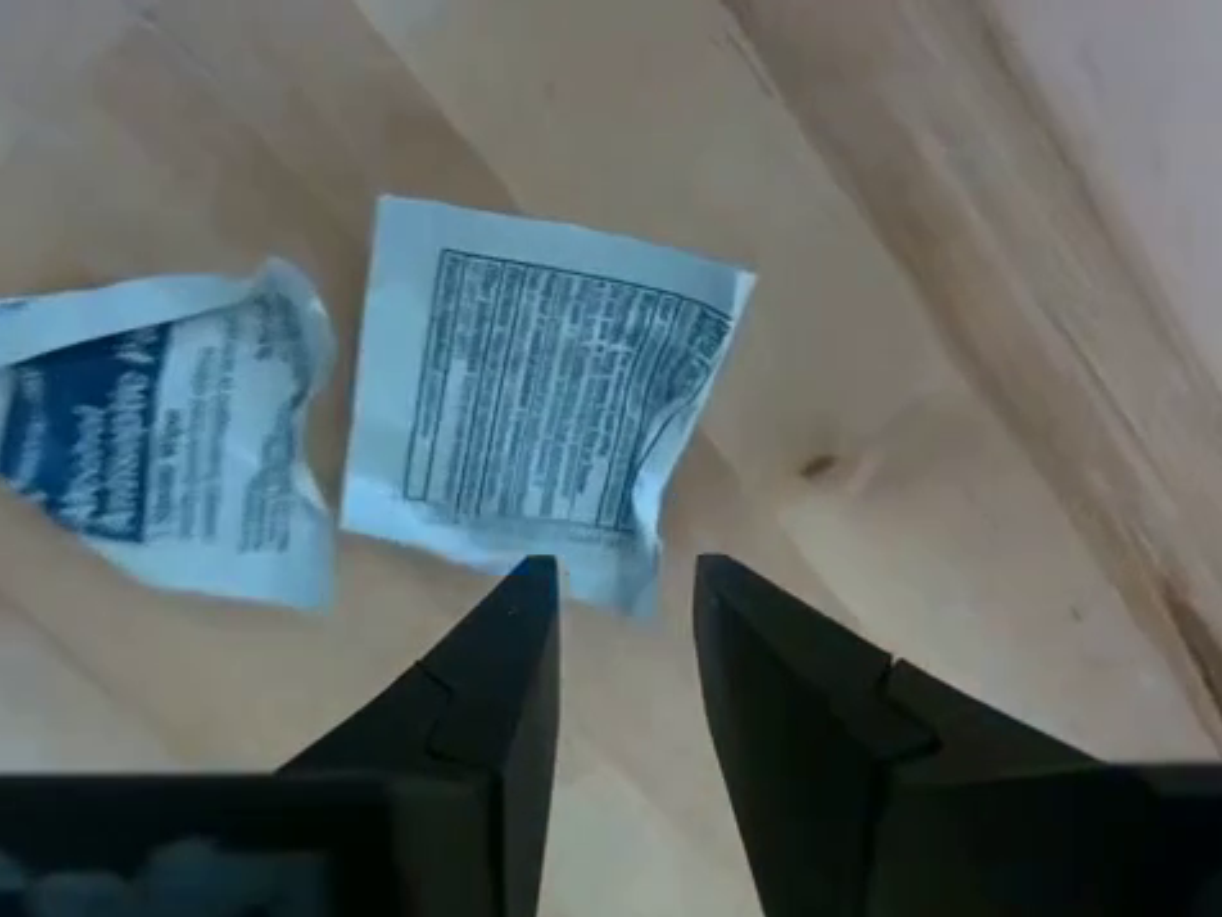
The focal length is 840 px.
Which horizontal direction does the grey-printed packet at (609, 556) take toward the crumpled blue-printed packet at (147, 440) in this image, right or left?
left
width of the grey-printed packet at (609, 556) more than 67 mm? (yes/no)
no
